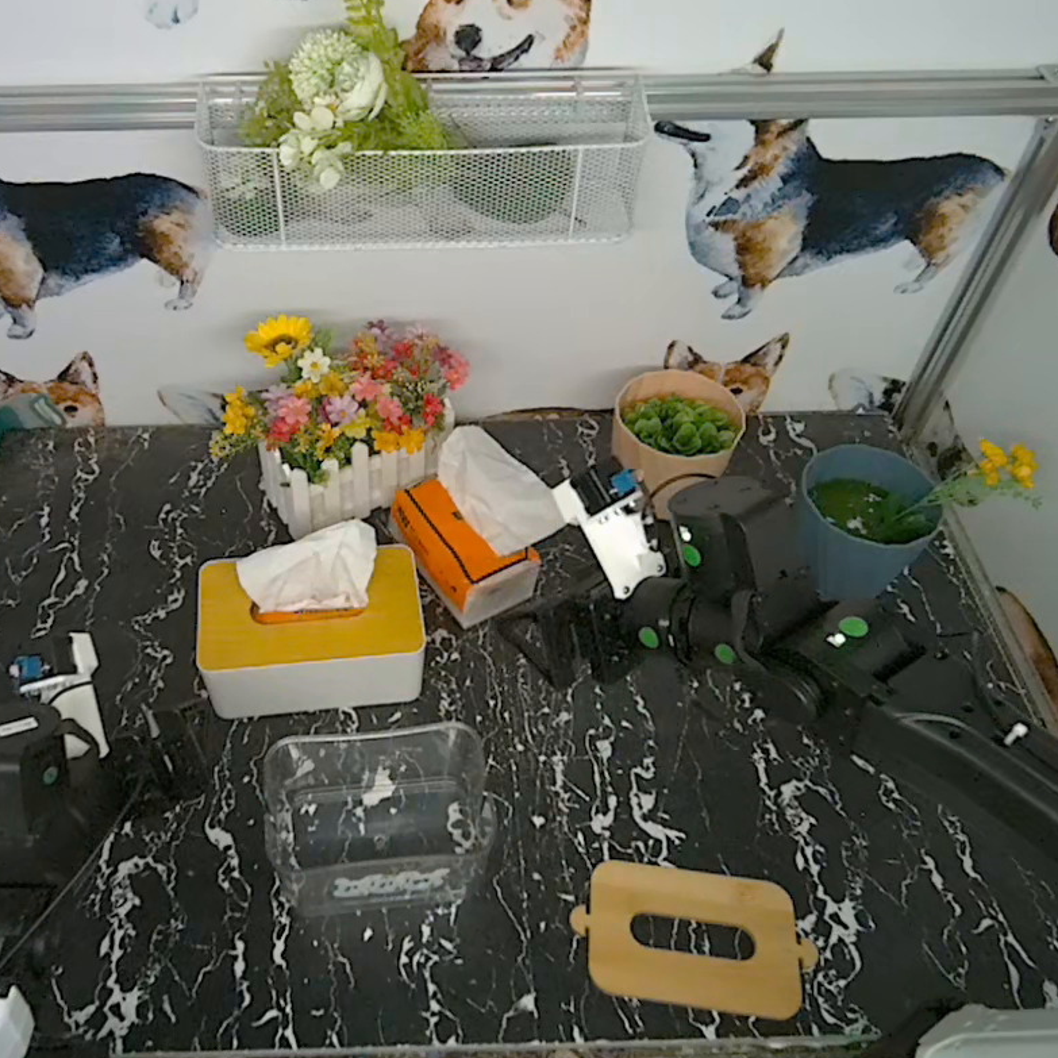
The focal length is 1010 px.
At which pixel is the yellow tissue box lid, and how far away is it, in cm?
(393, 618), 96.1 cm
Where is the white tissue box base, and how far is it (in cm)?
(310, 685), 96.4 cm
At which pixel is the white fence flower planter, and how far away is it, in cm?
(338, 427), 103.5 cm
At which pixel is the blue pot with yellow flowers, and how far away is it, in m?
(865, 516), 1.051 m
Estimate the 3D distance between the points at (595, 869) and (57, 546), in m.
0.67
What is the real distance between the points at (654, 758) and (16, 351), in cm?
84.1
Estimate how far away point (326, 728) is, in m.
0.98
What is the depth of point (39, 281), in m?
1.11
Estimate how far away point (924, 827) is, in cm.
91.3
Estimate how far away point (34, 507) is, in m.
1.17
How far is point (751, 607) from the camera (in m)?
0.59
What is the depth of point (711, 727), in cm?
97.8
